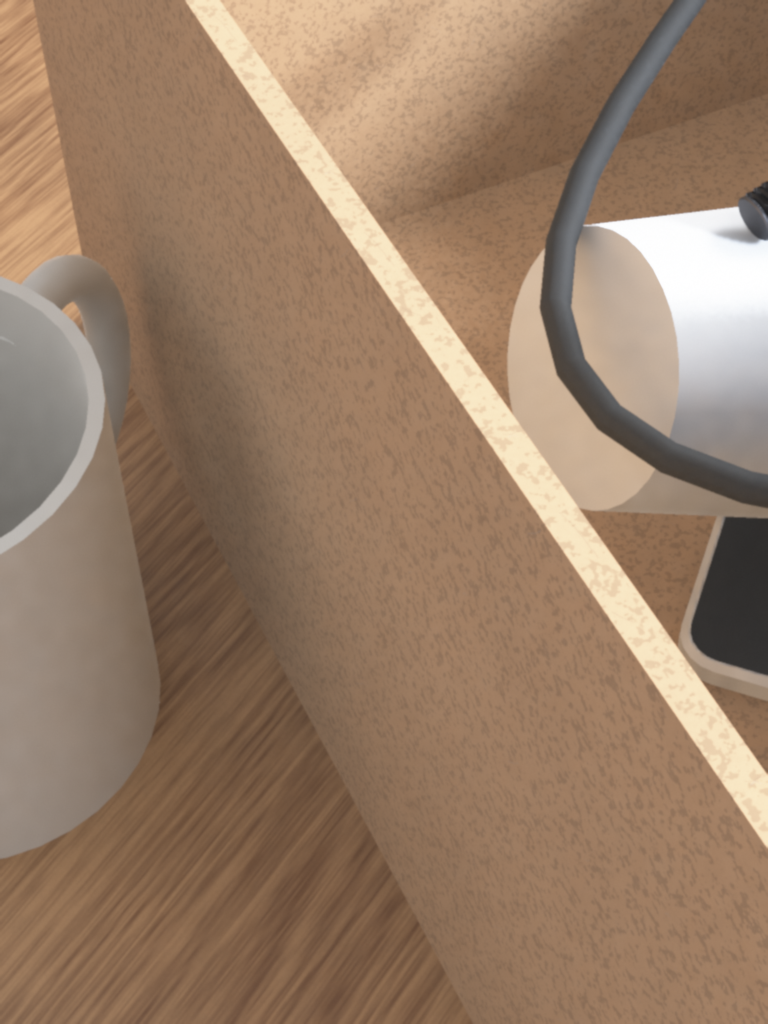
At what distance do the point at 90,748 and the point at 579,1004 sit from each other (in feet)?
0.429

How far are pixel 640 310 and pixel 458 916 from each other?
0.386 feet

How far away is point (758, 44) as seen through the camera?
1.679ft

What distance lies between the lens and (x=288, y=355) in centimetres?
30.3

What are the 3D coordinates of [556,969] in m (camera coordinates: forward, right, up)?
(0.284, 0.027, -0.073)

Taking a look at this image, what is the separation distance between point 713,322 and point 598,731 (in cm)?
12.2

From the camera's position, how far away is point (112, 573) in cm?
34.7

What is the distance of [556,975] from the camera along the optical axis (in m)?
0.286

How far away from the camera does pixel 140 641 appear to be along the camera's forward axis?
1.234ft

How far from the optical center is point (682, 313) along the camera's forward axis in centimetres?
32.4

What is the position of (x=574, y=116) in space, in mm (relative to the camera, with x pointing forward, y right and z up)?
(499, 53, 110)

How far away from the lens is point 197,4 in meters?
0.283

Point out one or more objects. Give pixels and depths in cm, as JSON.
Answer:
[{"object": "mug", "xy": [67, 558], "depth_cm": 32.5}]

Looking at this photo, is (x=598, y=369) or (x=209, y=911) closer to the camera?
(x=598, y=369)

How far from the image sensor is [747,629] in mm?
400

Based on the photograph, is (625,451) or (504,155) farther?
(504,155)

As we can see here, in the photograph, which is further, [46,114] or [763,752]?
[46,114]

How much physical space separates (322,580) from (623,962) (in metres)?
0.111
